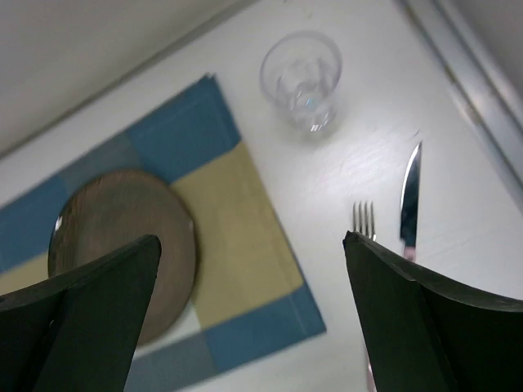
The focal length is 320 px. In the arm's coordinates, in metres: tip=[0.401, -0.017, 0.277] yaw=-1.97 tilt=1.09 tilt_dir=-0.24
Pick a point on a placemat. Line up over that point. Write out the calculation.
Placemat: pixel (251, 308)
Going straight down, the gripper lands at: (321, 253)
Error right in the picture ≈ -0.088 m
Error up in the picture ≈ -0.064 m
Picture right, in the arm's axes = (cos(yaw), sin(yaw)) = (cos(-1.97), sin(-1.97)) = (-0.389, -0.921)
Picture up, in the arm's axes = (-sin(yaw), cos(yaw)) = (0.921, -0.389)
Move = error right * picture right + error up * picture up = -0.088 * (-0.389, -0.921) + (-0.064) * (0.921, -0.389) = (-0.025, 0.106) m
New position = tip + move = (0.401, -0.017) + (-0.025, 0.106) = (0.376, 0.089) m
Distance to move = sqrt((-0.025)^2 + 0.106^2) = 0.109 m
Lined up before the move (within 0.02 m)? 0.109 >= 0.02, so no
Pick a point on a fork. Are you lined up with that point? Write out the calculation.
Fork: pixel (362, 214)
Going straight down, the gripper lands at: (321, 253)
Error right in the picture ≈ 0.049 m
Error up in the picture ≈ 0.043 m
Picture right, in the arm's axes = (cos(yaw), sin(yaw)) = (cos(-1.97), sin(-1.97)) = (-0.389, -0.921)
Picture up, in the arm's axes = (-sin(yaw), cos(yaw)) = (0.921, -0.389)
Move = error right * picture right + error up * picture up = 0.049 * (-0.389, -0.921) + 0.043 * (0.921, -0.389) = (0.021, -0.062) m
New position = tip + move = (0.401, -0.017) + (0.021, -0.062) = (0.422, -0.079) m
Distance to move = sqrt(0.021^2 + (-0.062)^2) = 0.065 m
Lined up (within 0.02 m)? 0.065 >= 0.02, so no
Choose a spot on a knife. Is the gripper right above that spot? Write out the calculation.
Knife: pixel (411, 183)
Going straight down, the gripper lands at: (321, 253)
Error right in the picture ≈ 0.104 m
Error up in the picture ≈ 0.077 m
Picture right, in the arm's axes = (cos(yaw), sin(yaw)) = (cos(-1.97), sin(-1.97)) = (-0.389, -0.921)
Picture up, in the arm's axes = (-sin(yaw), cos(yaw)) = (0.921, -0.389)
Move = error right * picture right + error up * picture up = 0.104 * (-0.389, -0.921) + 0.077 * (0.921, -0.389) = (0.030, -0.126) m
New position = tip + move = (0.401, -0.017) + (0.030, -0.126) = (0.431, -0.143) m
Distance to move = sqrt(0.030^2 + (-0.126)^2) = 0.130 m
Lined up (within 0.02 m)? 0.130 >= 0.02, so no
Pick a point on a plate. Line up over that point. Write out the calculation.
Plate: pixel (124, 206)
Going straight down, the gripper lands at: (321, 253)
Error right in the picture ≈ -0.273 m
Error up in the picture ≈ 0.070 m
Picture right, in the arm's axes = (cos(yaw), sin(yaw)) = (cos(-1.97), sin(-1.97)) = (-0.389, -0.921)
Picture up, in the arm's axes = (-sin(yaw), cos(yaw)) = (0.921, -0.389)
Move = error right * picture right + error up * picture up = -0.273 * (-0.389, -0.921) + 0.070 * (0.921, -0.389) = (0.171, 0.224) m
New position = tip + move = (0.401, -0.017) + (0.171, 0.224) = (0.572, 0.207) m
Distance to move = sqrt(0.171^2 + 0.224^2) = 0.282 m
Lined up before the move (within 0.02 m)? 0.282 >= 0.02, so no
